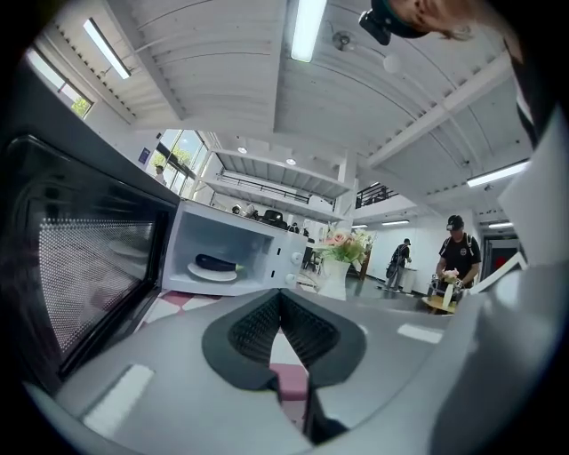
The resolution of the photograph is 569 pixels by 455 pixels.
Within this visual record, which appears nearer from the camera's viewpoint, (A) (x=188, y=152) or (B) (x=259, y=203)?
(B) (x=259, y=203)

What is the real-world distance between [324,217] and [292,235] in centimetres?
144.7

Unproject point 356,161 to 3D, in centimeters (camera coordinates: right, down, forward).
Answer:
(130.8, -113.7, 211.6)

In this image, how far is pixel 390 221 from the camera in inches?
161.63

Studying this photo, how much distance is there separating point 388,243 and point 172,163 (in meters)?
7.96

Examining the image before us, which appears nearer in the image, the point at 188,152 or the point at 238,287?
the point at 238,287

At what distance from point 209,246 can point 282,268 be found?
0.831ft

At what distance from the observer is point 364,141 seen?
186.1 cm

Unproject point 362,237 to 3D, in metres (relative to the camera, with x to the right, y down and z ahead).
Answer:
(0.242, 0.041, 0.376)

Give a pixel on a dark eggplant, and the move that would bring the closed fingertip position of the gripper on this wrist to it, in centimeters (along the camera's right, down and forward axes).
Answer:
(217, 262), offset (-22.1, 7.1, 28.9)

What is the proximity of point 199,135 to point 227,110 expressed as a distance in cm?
341.1

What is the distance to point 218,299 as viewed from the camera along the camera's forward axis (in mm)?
338

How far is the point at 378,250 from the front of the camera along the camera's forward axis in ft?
14.42

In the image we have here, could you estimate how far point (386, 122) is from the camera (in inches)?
52.73

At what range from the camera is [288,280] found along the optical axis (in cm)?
42.5

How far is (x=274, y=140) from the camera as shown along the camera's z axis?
2.13 meters

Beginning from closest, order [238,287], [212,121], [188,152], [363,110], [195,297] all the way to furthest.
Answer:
[195,297], [238,287], [363,110], [212,121], [188,152]

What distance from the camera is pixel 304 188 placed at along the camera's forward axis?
206.4 cm
